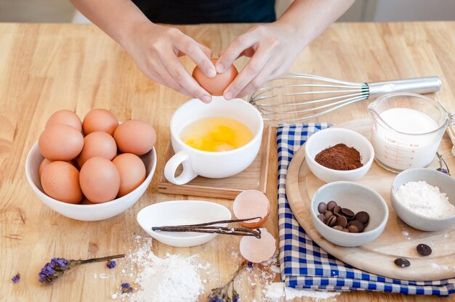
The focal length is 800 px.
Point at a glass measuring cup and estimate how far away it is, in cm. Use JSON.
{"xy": [407, 130], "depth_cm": 105.7}
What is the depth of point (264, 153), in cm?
109.1
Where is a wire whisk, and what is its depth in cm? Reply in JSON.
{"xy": [324, 95], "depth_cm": 121.8}
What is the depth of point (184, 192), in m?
1.044
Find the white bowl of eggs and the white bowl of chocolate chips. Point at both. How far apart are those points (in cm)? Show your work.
White bowl of eggs: at (92, 164), depth ≈ 93.6 cm
White bowl of chocolate chips: at (348, 213), depth ≈ 96.0 cm
Offset in the image plane ≈ 31.1 cm
Depth offset = 96.0 - 93.6 = 2.4 cm
Total distance = sqrt(offset in the image plane^2 + depth offset^2) = sqrt(31.1^2 + 2.4^2) = 31.2 cm
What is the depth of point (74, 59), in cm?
128.7
